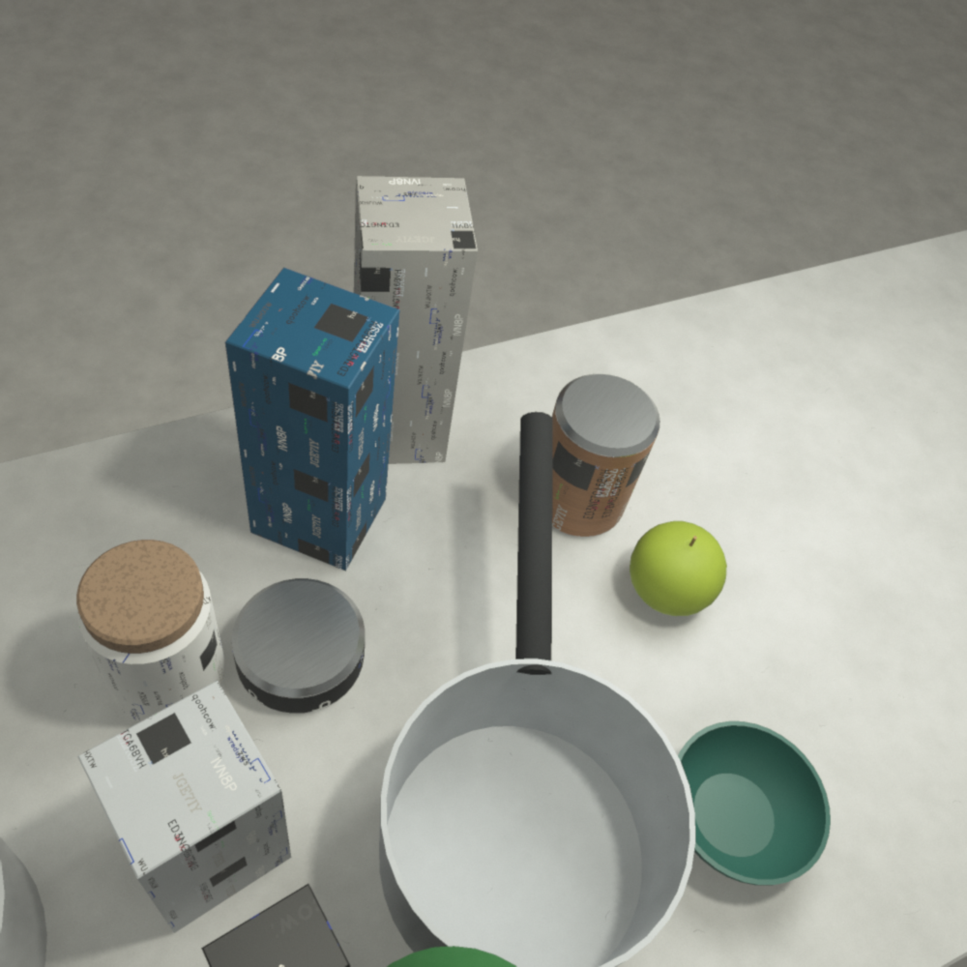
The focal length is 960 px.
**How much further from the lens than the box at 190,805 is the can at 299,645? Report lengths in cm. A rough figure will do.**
15 cm.

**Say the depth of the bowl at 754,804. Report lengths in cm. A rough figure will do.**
62 cm.

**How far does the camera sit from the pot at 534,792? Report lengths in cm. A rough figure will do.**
61 cm.

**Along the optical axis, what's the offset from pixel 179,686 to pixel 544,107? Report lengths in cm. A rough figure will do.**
161 cm.

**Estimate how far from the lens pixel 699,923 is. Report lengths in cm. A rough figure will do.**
58 cm.

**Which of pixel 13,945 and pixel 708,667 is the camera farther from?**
Pixel 708,667.

